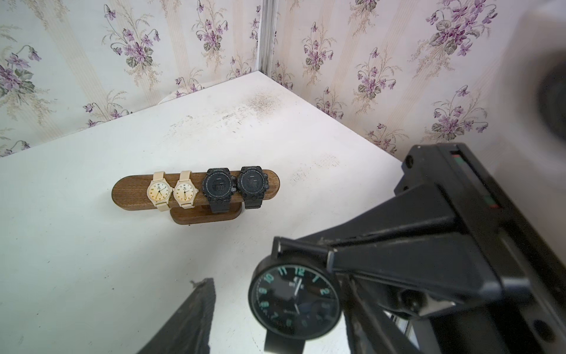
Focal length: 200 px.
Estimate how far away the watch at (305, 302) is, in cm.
9.0
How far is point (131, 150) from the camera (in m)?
0.45
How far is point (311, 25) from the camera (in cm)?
63.8
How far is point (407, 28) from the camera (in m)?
0.49
